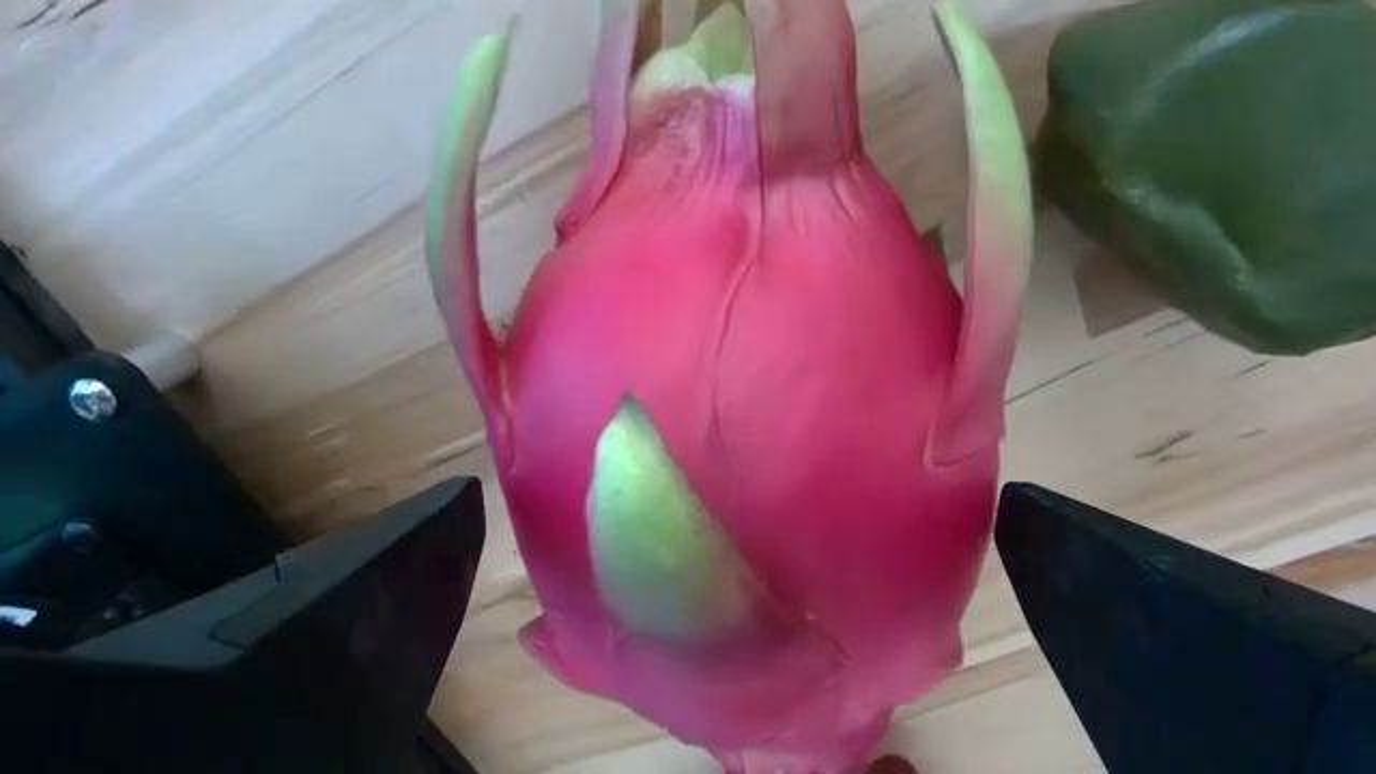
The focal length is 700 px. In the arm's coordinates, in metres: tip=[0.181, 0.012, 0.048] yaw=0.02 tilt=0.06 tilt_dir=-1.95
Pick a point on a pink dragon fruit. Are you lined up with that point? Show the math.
Pink dragon fruit: pixel (742, 409)
Going straight down, the gripper lands at: (757, 514)
Error right in the image ~ -0.004 m
Error up in the image ~ 0.022 m
Image right, in the arm's axes = (cos(yaw), sin(yaw)) = (cos(0.02), sin(0.02)) = (1.000, 0.020)
Image up, in the arm's axes = (-sin(yaw), cos(yaw)) = (-0.020, 1.000)
Move = error right * image right + error up * image up = -0.004 * (1.000, 0.020) + 0.022 * (-0.020, 1.000) = (-0.004, 0.022) m
Goal = tip + move = (0.181, 0.012) + (-0.004, 0.022) = (0.177, 0.034) m
Distance to move = sqrt((-0.004)**2 + 0.022**2) = 0.022 m
Lined up (within 0.02 m)? 0.022 >= 0.02, so no
